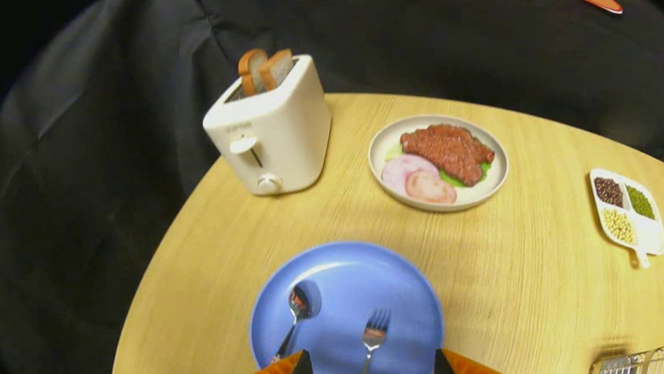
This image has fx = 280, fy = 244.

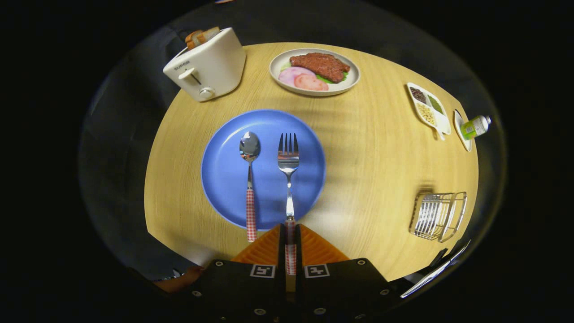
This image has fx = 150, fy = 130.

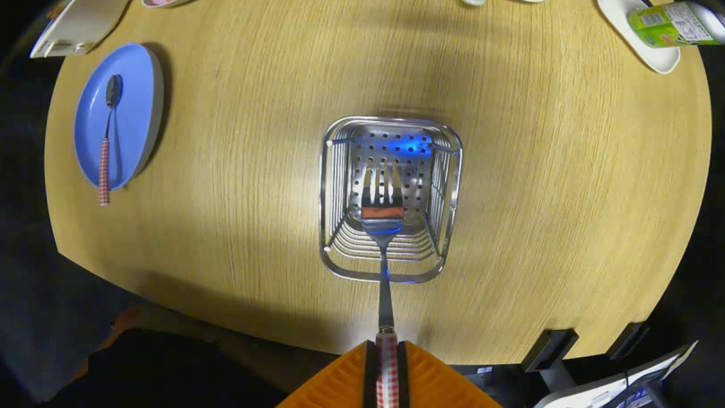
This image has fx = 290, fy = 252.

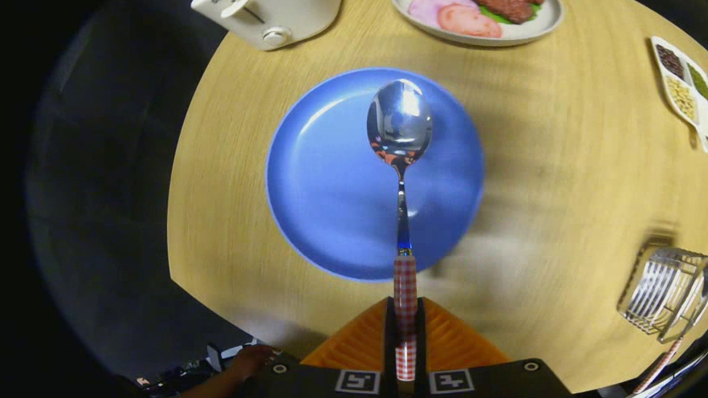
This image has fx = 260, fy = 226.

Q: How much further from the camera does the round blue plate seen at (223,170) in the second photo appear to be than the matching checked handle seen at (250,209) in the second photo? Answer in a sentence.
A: The range offset of the round blue plate seen at (223,170) in the second photo beyond the matching checked handle seen at (250,209) in the second photo is 3.7 cm.
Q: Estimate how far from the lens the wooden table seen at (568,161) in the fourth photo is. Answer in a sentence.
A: The wooden table seen at (568,161) in the fourth photo has a depth from the camera of 17.8 cm.
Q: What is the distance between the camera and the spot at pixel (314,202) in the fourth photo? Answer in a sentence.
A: The image puts the spot at pixel (314,202) in the fourth photo at a depth of 25.9 cm.
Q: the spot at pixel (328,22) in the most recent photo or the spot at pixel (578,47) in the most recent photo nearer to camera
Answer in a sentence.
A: Looking at the spot at pixel (328,22) in the most recent photo and the spot at pixel (578,47) in the most recent photo, what sits nearer the lens is the spot at pixel (578,47) in the most recent photo.
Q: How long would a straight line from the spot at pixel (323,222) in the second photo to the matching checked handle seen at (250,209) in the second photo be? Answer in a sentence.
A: The distance from the spot at pixel (323,222) in the second photo to the matching checked handle seen at (250,209) in the second photo is 11.7 cm.
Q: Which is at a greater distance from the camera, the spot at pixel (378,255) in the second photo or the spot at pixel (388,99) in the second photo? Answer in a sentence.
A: Comparing the spot at pixel (378,255) in the second photo with the spot at pixel (388,99) in the second photo, the object at greater depth is the spot at pixel (388,99) in the second photo.
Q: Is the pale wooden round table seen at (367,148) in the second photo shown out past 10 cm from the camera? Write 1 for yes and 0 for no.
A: 1
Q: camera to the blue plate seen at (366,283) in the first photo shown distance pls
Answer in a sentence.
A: The blue plate seen at (366,283) in the first photo shown is at a depth of 28.1 cm.
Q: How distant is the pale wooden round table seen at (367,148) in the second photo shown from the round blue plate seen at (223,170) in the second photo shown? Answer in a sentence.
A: The 3D distance between the round blue plate seen at (223,170) in the second photo shown and the pale wooden round table seen at (367,148) in the second photo shown comes to 25.5 cm.
